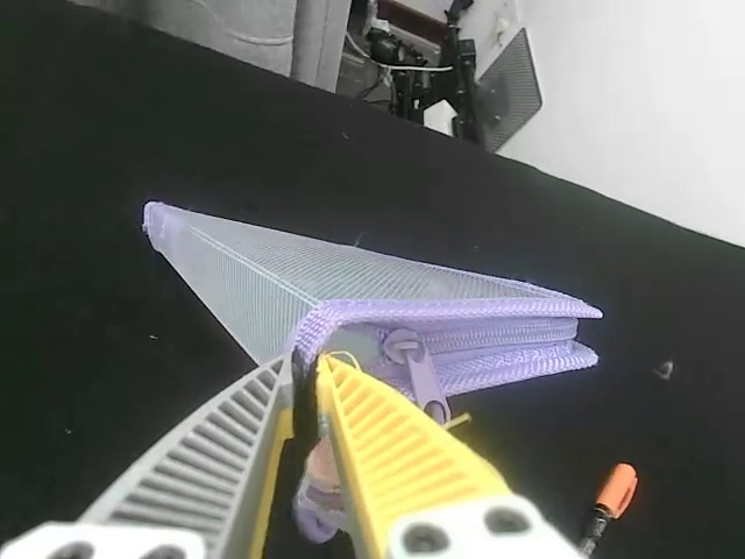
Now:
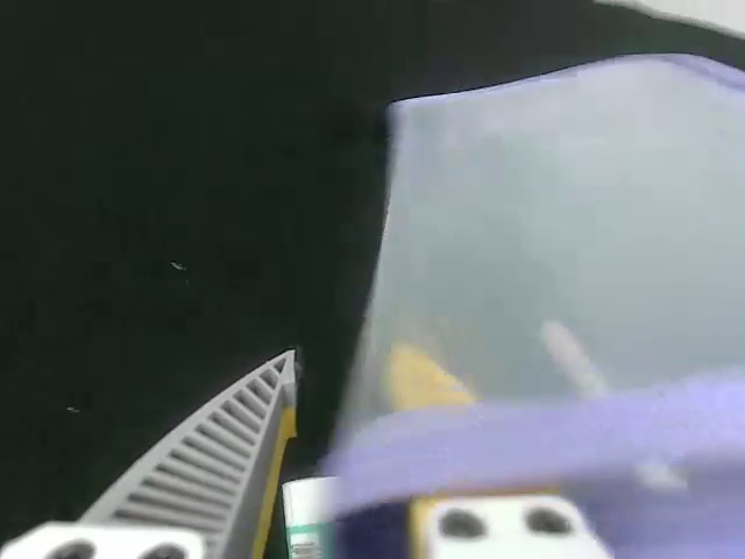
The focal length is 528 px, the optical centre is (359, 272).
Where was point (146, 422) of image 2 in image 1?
[110, 445]
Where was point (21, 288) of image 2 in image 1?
[31, 338]
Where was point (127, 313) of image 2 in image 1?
[106, 365]
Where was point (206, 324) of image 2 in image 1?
[162, 378]
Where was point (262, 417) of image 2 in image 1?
on the gripper
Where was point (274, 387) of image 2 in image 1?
on the gripper
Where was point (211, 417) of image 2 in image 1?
on the gripper
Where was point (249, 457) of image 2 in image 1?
on the gripper
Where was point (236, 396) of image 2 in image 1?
on the gripper
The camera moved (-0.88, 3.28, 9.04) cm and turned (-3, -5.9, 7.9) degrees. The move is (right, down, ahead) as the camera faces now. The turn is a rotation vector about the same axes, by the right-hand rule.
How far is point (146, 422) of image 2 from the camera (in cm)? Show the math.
Match in image 1: (110, 445)
Lens distortion: small
With the camera's turn undone = (110, 445) rotated by (3, 5.9, -7.9) degrees = (199, 436)
Parallax in x = 199 - 146 = 53 px
Pixels from centre = 199 - 359 = -160 px
Depth = (focal length * move right - pixels from centre * move ahead) / parallax = (528 * (-0.88) - (-160) * 9.04) / 53 = (-464.64 - (-1446.4)) / 53 = 981.76 / 53 = 18.5 cm
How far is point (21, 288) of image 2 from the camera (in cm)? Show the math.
Match in image 1: (31, 338)
Lens distortion: small
With the camera's turn undone = (31, 338) rotated by (3, 5.9, -7.9) degrees = (113, 345)
Parallax in x = 113 - 21 = 92 px
Pixels from centre = 113 - 359 = -246 px
Depth = (focal length * move right - pixels from centre * move ahead) / parallax = (528 * (-0.88) - (-246) * 9.04) / 92 = (-464.64 - (-2223.84)) / 92 = 1759.2 / 92 = 19.1 cm
